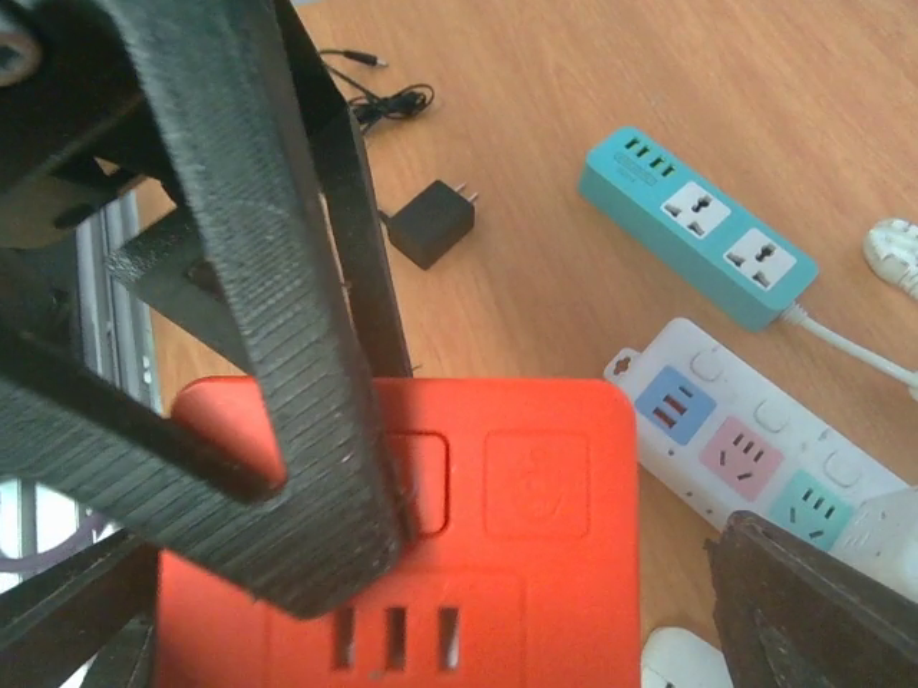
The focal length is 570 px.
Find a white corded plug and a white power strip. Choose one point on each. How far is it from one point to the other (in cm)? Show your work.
White corded plug: pixel (891, 244), depth ~ 35.3 cm
White power strip: pixel (727, 440), depth ~ 29.6 cm
Offset in the image plane ~ 17.5 cm
Depth offset = 35.3 - 29.6 = 5.7 cm
Distance = sqrt(offset in the image plane**2 + depth offset**2) = sqrt(17.5**2 + 5.7**2) = 18.4 cm
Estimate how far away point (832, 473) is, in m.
0.29
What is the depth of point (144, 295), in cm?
12.2
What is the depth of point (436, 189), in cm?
37.0
